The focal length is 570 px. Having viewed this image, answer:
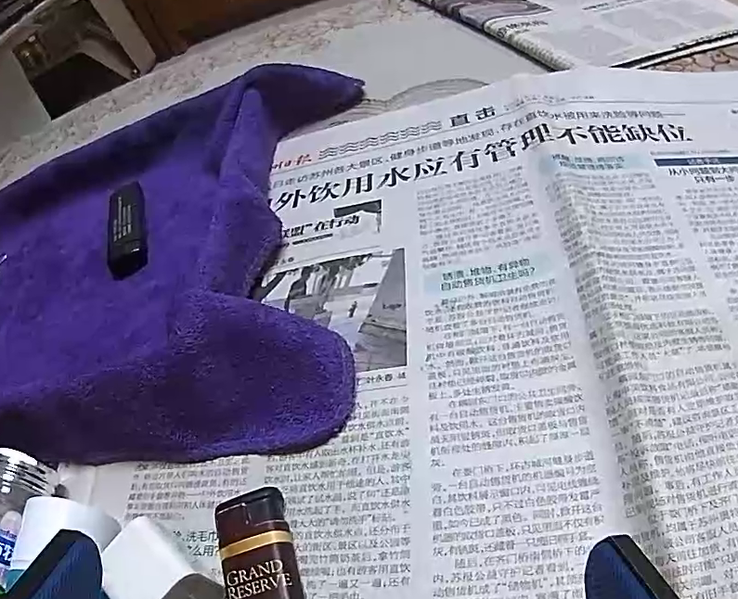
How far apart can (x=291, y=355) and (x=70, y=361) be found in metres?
0.13

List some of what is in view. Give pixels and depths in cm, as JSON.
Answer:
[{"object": "towel", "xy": [111, 336], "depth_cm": 24.5}, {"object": "white charger plug", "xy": [161, 590], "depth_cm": 13.4}]

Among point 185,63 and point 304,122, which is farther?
point 185,63

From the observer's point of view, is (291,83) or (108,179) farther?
(108,179)

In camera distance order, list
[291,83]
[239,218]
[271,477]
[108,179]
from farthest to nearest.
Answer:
[108,179] → [291,83] → [239,218] → [271,477]

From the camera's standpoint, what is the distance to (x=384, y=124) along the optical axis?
1.004 feet

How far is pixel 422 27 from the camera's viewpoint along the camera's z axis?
397 mm

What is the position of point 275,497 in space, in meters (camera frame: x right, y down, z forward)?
(-0.028, 0.060, 0.165)

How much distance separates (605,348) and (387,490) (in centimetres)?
8.3

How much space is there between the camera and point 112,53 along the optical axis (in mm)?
1872

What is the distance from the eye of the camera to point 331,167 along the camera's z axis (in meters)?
0.29

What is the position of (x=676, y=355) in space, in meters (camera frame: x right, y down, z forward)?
(0.099, 0.015, 0.165)

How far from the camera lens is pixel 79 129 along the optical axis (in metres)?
0.49

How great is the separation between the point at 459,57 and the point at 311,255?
188 mm

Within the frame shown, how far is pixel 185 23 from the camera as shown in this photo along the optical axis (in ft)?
6.24

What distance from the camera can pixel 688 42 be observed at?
0.29 metres

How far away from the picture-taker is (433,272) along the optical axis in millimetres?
221

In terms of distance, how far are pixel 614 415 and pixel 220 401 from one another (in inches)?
4.98
